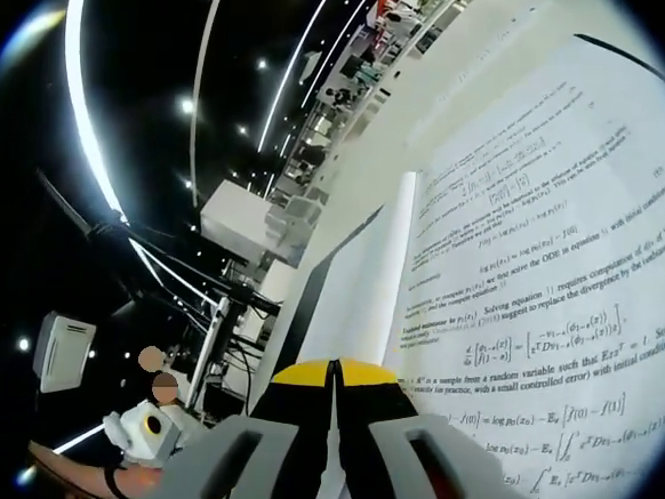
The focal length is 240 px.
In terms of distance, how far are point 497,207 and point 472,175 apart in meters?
0.034

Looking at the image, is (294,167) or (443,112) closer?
(443,112)

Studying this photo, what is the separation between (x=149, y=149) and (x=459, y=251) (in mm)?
3513

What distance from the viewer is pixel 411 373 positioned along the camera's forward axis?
89mm

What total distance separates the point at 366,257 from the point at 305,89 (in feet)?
19.301

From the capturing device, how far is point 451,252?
0.341 ft

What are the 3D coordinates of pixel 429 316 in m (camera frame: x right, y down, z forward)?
(0.043, 0.030, 0.098)

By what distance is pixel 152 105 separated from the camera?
1.829 meters

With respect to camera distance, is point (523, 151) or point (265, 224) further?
point (265, 224)

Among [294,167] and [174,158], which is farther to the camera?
[294,167]

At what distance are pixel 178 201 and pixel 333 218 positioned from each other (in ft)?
13.548

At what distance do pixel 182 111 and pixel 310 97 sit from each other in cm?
329.1

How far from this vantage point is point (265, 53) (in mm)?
2922

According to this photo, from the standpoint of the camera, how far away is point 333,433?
114 mm

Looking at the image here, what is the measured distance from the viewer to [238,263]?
15.932 feet

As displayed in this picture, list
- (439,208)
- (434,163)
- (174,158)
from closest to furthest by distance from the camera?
(439,208) < (434,163) < (174,158)

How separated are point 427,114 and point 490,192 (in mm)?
227

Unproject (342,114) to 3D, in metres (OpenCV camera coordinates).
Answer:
(0.213, -2.866, 4.560)

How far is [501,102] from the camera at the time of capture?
4.26 inches

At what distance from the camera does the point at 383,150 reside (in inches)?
15.54

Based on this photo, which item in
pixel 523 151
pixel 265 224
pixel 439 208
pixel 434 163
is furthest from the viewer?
pixel 265 224

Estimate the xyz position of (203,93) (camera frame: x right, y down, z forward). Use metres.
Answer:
(-1.803, -2.239, 2.530)

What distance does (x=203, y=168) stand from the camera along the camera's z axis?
368.2 cm
